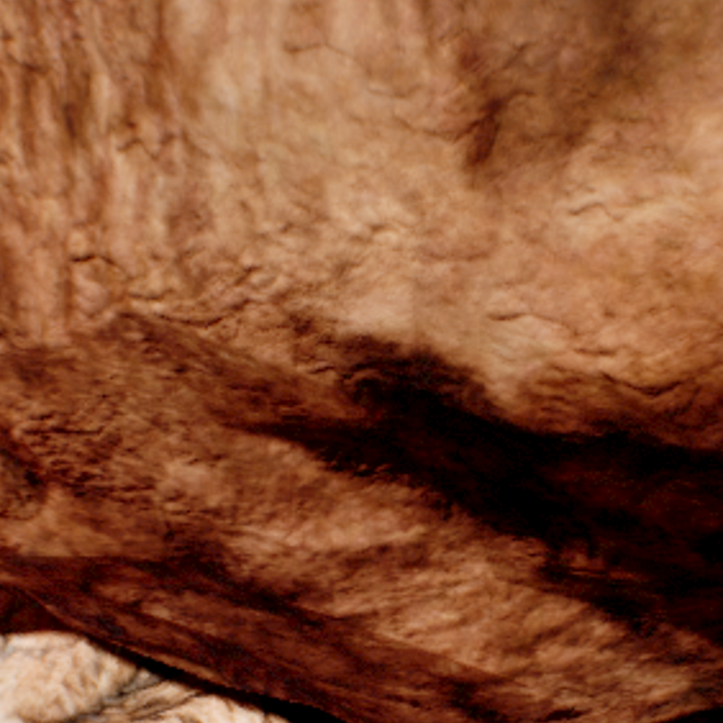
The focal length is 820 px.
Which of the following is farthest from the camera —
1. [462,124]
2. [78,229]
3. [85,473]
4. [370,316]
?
[85,473]

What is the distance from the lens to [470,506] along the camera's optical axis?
3.40m

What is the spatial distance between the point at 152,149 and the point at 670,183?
1.52m

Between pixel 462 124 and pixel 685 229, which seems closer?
pixel 685 229

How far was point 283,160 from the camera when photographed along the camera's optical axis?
8.30 feet

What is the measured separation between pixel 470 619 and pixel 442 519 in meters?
0.76

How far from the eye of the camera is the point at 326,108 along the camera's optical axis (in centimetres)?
240

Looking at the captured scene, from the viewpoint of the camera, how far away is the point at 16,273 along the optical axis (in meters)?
3.01

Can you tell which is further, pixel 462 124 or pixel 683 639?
pixel 683 639

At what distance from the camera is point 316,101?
240 cm

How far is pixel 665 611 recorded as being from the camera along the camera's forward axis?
3.72m

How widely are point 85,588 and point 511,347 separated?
327 cm

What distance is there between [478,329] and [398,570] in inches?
64.3

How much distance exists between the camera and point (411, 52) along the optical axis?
223 cm

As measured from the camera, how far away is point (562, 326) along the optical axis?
231 centimetres

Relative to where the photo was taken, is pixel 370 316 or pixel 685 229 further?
pixel 370 316

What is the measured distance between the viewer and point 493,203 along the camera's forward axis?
227 centimetres

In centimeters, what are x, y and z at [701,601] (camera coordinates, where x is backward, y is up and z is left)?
(-352, -110, -158)

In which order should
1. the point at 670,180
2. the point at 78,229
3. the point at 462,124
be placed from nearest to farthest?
the point at 670,180
the point at 462,124
the point at 78,229

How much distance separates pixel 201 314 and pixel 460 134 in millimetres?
1007

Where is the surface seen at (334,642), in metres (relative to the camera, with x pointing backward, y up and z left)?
(-4.33, -1.54, 0.15)

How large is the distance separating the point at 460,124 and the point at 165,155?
949mm

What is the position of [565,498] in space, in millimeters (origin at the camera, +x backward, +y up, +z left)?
(-2999, -519, -774)
